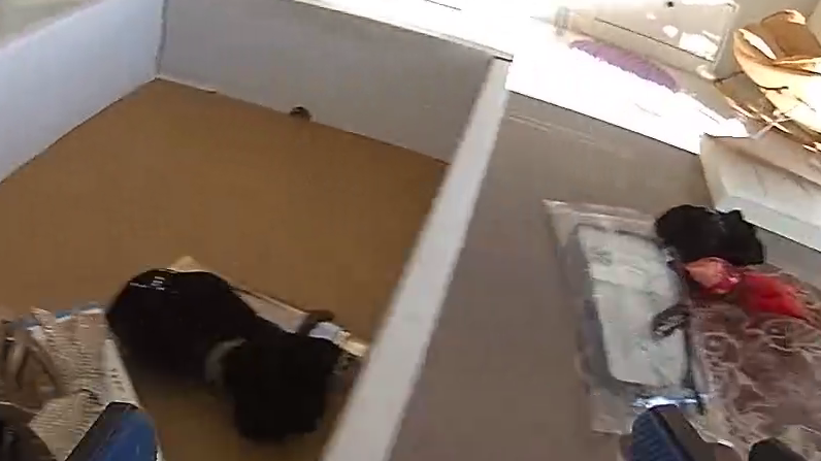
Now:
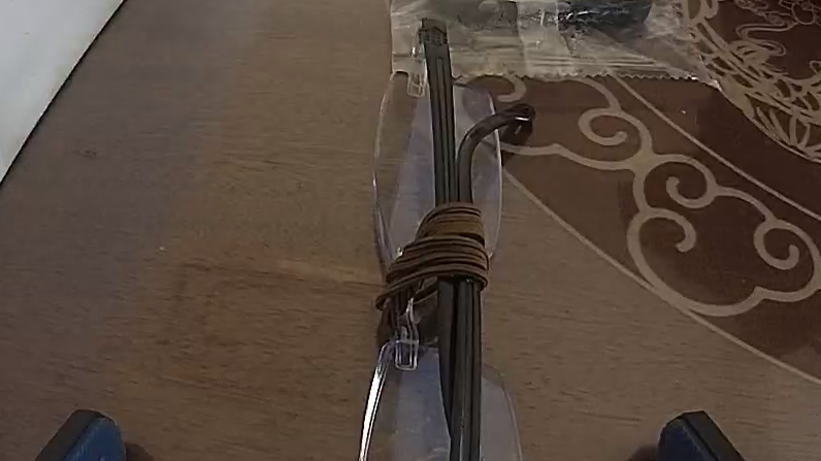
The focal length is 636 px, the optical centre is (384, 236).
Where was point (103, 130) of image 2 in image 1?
[445, 425]
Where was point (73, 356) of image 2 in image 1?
out of view
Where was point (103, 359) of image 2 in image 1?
out of view
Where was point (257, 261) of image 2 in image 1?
out of view
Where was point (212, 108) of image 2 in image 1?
[503, 426]
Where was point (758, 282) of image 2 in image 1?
out of view
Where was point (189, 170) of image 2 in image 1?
[499, 460]
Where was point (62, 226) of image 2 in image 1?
out of view
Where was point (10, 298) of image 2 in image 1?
out of view
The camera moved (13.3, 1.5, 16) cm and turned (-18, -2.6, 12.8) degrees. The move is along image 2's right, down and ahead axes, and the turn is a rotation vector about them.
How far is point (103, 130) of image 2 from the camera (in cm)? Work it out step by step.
In image 1: (445, 425)
Lens distortion: too large to triangulate
Estimated depth ≈ 16.3 cm
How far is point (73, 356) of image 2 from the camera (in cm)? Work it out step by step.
In image 1: out of view, so can't triangulate
Estimated depth ≈ 12.4 cm
